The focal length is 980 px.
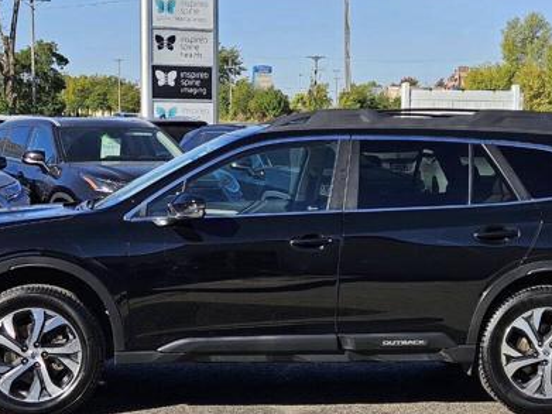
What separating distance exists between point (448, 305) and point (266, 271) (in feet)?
3.55

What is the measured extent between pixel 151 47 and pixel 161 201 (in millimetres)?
20458

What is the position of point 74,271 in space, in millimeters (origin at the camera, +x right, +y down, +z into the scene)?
(-1133, 365, 5487)

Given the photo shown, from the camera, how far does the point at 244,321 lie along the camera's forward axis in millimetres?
5553

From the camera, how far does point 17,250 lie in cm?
548

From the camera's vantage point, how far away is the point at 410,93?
1387 inches

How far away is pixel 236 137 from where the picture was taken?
5857mm

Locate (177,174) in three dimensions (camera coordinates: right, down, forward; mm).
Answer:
(-581, -191, 5757)

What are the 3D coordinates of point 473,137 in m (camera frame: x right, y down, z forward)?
(1.20, -0.42, 5.93)

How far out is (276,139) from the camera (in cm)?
584

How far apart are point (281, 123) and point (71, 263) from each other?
1.58 metres

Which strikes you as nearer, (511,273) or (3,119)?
(511,273)

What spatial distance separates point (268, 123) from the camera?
20.9 ft

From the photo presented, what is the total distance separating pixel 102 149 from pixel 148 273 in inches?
269

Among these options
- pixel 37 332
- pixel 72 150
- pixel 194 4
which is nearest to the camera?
pixel 37 332

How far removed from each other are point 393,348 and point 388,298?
291mm

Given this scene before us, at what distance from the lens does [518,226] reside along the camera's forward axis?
5732 millimetres

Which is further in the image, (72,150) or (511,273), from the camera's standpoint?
(72,150)

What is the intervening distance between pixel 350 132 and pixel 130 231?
1440 millimetres

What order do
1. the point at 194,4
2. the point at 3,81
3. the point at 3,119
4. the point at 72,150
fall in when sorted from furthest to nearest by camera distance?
1. the point at 3,81
2. the point at 194,4
3. the point at 3,119
4. the point at 72,150

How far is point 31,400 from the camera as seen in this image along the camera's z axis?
17.9ft

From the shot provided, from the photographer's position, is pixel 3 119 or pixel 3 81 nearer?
pixel 3 119

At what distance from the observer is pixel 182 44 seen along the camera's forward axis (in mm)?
25898
